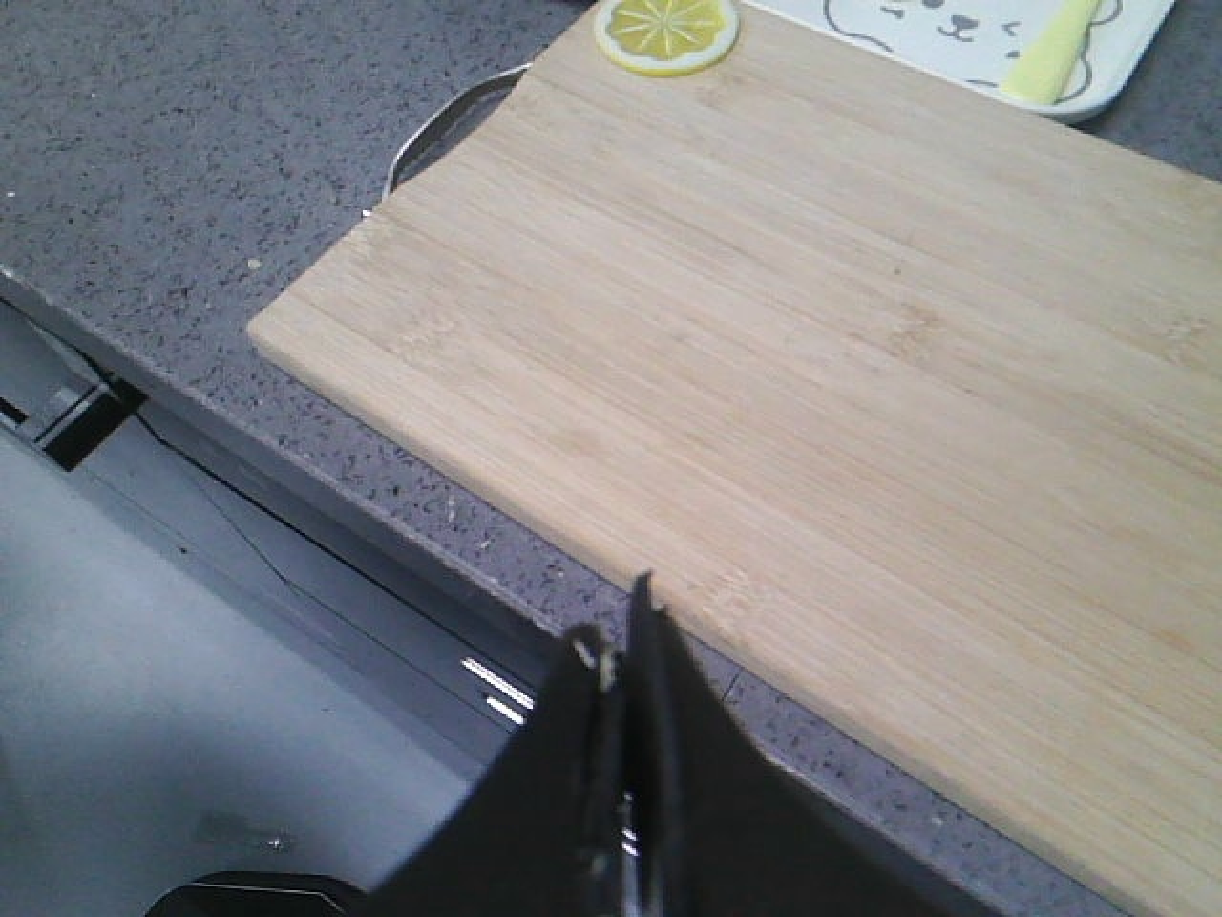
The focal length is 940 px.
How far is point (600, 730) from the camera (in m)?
0.087
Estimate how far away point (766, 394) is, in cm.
29.7
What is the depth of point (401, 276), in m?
0.327
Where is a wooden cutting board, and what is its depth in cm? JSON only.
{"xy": [808, 333], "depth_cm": 30.9}
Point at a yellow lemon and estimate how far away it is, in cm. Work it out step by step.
Position in the image: (652, 37)
Opposite edges: (596, 38), (734, 38)
Apparent size = 734 - 596 = 138 px
Actual size ≈ 5.5 cm
Depth = focal length * actual size / apparent size = 940 * 5.5 / 138 = 37.5 cm
